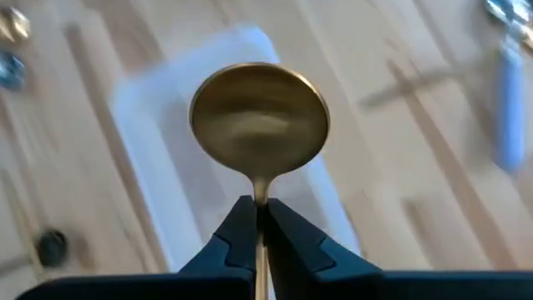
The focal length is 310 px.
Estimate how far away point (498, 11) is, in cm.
25.5
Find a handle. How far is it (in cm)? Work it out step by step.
Position in the image: (510, 106)
Opposite edges: (510, 39), (510, 171)
Size in pixels = 171 - 39 = 132 px
Real size: about 11.1 cm
Depth = focal length * real size / size in pixels = 310 * 11.1 / 132 = 26.1 cm
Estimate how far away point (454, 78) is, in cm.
25.9
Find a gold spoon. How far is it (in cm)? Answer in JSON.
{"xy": [260, 123], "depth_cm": 9.8}
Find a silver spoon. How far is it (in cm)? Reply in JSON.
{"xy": [5, 64], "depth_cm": 32.0}
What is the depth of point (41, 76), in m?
0.314
